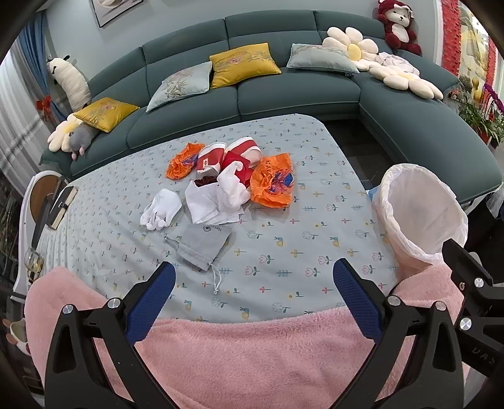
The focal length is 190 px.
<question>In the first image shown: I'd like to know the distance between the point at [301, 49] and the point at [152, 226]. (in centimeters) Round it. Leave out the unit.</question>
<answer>129</answer>
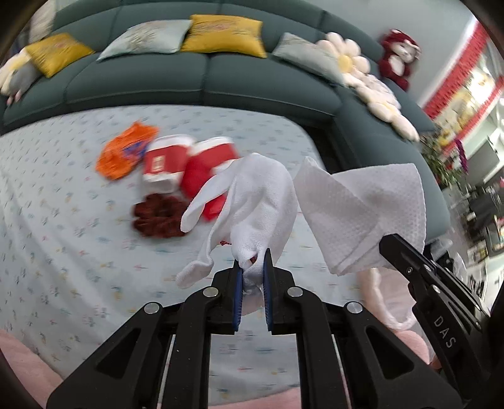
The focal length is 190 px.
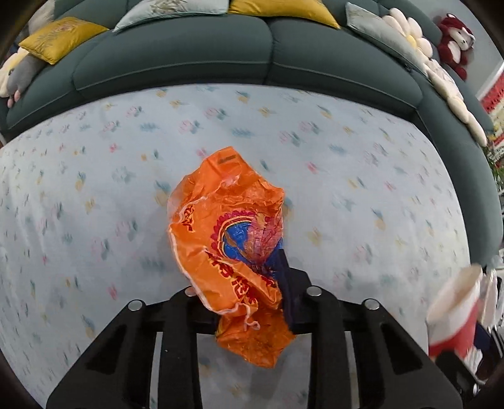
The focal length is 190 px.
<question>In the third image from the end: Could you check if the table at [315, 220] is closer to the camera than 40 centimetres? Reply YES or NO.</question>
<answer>YES</answer>
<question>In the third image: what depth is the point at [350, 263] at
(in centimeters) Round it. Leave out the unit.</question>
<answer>14</answer>
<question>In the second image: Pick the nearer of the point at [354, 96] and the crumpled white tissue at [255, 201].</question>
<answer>crumpled white tissue at [255, 201]</answer>
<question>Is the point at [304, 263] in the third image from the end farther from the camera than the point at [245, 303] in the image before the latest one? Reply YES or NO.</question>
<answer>YES</answer>
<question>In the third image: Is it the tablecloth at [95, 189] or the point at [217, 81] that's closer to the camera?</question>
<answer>tablecloth at [95, 189]</answer>
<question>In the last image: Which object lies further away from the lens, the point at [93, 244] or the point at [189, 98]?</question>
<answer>point at [189, 98]</answer>
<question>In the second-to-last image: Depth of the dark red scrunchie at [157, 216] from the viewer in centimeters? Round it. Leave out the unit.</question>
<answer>24</answer>
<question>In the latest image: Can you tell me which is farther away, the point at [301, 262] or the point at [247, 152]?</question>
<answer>point at [247, 152]</answer>
